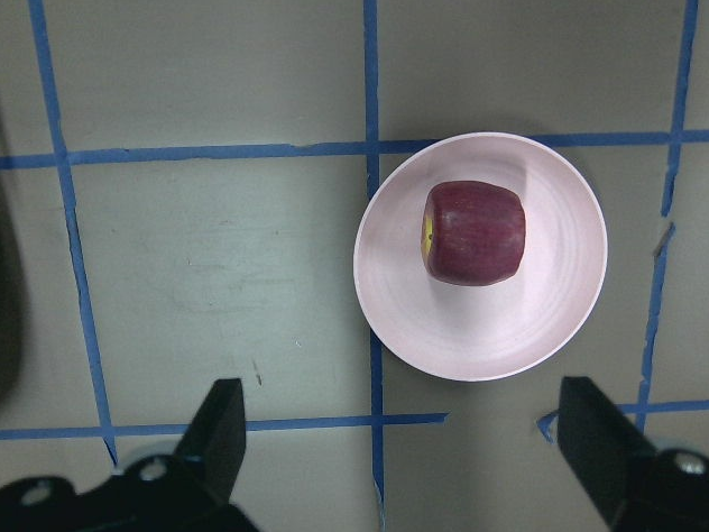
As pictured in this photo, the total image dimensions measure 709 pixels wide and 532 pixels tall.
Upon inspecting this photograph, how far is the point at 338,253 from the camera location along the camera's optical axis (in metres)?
0.426

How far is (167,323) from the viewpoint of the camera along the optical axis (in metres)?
0.441

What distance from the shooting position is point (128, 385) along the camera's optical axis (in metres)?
0.455

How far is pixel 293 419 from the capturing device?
467 mm

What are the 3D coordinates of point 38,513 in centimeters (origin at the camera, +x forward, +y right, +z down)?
(8.9, -5.3, 4.2)

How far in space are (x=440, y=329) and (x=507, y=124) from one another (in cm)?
17.3

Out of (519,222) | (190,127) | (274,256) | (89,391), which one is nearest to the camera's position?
(519,222)

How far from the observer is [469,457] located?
0.480m

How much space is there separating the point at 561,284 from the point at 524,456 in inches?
6.68

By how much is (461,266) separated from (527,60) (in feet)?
0.554

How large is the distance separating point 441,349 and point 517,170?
15.7 centimetres

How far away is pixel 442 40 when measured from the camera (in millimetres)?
385

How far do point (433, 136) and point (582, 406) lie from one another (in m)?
0.306

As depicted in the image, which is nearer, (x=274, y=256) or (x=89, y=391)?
(x=274, y=256)

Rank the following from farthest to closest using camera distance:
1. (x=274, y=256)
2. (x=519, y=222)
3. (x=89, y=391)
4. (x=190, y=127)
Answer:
(x=89, y=391)
(x=274, y=256)
(x=190, y=127)
(x=519, y=222)

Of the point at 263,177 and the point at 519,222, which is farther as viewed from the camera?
the point at 263,177

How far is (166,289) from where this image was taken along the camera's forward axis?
17.01 inches

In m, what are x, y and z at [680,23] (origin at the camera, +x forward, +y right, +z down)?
(0.384, 0.243, -0.181)

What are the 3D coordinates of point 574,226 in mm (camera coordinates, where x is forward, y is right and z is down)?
(410, 173, -31)

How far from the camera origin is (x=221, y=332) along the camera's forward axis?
44.3 cm

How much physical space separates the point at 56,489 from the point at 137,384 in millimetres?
388

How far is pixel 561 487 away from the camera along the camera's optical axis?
49.1cm
